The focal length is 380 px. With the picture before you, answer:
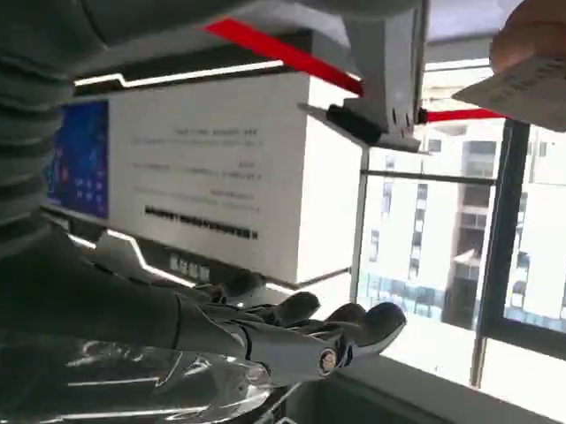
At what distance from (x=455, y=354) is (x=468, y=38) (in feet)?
8.880

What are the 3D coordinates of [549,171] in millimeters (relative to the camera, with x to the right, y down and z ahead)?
(2096, -317, 2885)

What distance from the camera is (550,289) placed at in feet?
9.537

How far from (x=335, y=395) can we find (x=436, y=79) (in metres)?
2.943

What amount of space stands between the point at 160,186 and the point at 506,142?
3.304 meters

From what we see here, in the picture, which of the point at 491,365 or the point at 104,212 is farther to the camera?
the point at 104,212

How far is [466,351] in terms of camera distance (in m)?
3.331

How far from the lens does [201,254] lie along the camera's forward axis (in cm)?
380.5

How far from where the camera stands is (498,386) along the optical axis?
3095 millimetres

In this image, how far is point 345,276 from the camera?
3732 mm

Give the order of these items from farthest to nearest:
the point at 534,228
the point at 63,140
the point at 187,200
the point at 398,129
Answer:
the point at 63,140
the point at 187,200
the point at 534,228
the point at 398,129

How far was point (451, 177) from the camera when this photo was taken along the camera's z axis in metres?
3.305

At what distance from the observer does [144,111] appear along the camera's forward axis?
14.019 feet

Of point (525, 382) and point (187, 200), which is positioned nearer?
point (525, 382)

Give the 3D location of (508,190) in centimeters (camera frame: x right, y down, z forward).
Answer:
(182.3, -17.5, 298.4)

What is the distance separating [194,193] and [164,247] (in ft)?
2.454

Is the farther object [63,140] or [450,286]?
[63,140]

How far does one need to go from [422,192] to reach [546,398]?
1941 millimetres

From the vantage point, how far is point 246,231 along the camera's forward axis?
3463 millimetres

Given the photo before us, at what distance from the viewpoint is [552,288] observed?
114.23 inches

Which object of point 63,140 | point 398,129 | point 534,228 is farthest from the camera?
point 63,140

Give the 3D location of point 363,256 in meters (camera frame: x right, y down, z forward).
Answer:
(0.825, 0.454, 3.855)

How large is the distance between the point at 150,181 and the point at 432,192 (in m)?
2.908
